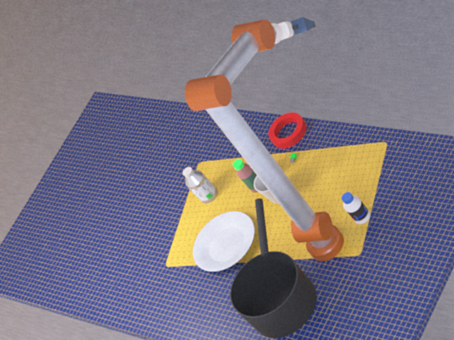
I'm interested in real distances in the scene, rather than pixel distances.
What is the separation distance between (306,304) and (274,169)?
37.7 cm

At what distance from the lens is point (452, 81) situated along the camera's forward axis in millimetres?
4649

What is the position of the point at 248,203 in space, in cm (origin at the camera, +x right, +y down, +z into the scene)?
(6.2, 9.7, 383.3)

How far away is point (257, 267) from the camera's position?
355.9 centimetres

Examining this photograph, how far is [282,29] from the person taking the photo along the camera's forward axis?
3.449 metres

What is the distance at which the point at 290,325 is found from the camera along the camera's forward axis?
3.447 m

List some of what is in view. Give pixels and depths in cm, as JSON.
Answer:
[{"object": "plate", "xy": [223, 241], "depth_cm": 379.1}]

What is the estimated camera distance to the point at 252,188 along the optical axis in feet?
12.558

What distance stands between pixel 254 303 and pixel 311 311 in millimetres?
190

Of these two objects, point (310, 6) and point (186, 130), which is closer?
point (186, 130)

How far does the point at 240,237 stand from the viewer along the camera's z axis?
12.354ft

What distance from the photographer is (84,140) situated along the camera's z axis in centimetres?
439.9

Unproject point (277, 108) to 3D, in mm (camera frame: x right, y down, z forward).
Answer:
(191, -234, 5033)

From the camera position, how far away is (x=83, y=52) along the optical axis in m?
5.898

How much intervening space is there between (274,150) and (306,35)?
4.512ft

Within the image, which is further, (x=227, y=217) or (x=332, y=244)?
(x=227, y=217)

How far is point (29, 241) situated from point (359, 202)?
3.996ft

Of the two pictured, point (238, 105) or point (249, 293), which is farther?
point (238, 105)
